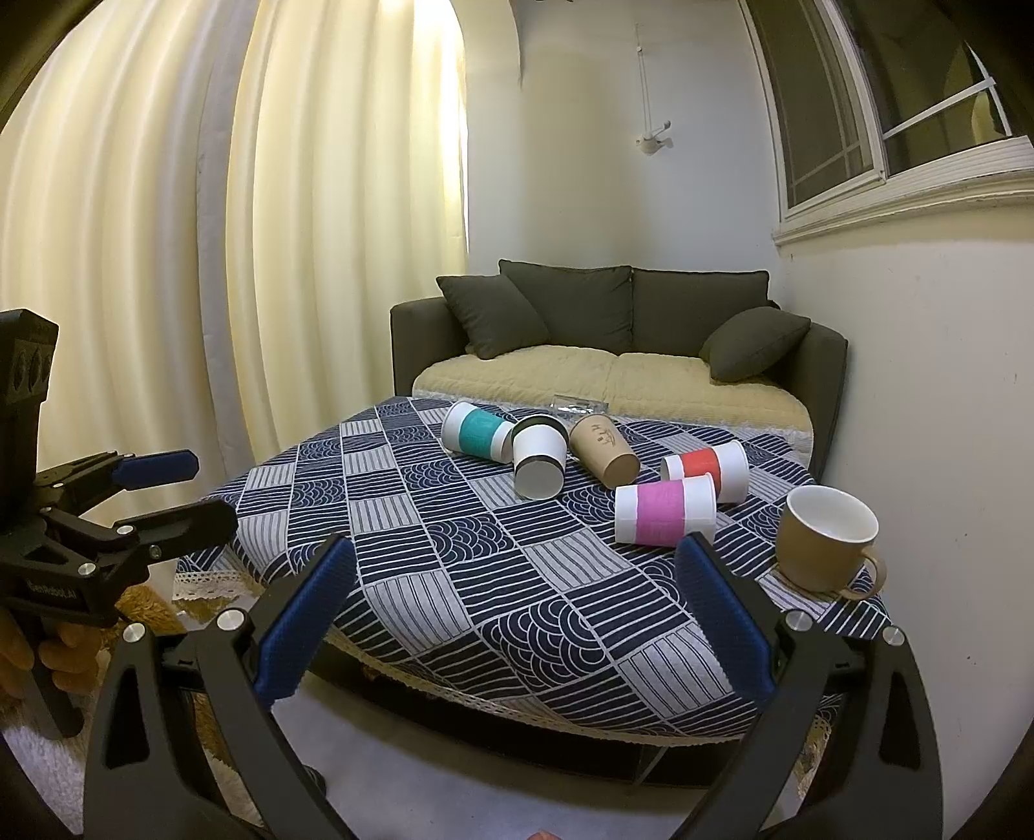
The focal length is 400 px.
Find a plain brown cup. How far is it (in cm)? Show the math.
Location: (598, 441)
Endpoints: (585, 466), (624, 438)
Span in pixels = sqrt((624 - 585)^2 + (466 - 438)^2) = 48 px
True span ≈ 5.7 cm
Depth = focal length * true span / span in pixels = 400 * 5.7 / 48 = 47.5 cm
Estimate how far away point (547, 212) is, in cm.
153.3
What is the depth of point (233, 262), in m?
0.746
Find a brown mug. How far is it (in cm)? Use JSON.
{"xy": [824, 558], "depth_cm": 23.7}
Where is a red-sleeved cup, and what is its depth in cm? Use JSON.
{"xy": [723, 462], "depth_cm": 38.7}
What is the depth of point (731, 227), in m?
1.269
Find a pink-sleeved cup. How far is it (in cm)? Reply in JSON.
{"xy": [651, 514], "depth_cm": 32.9}
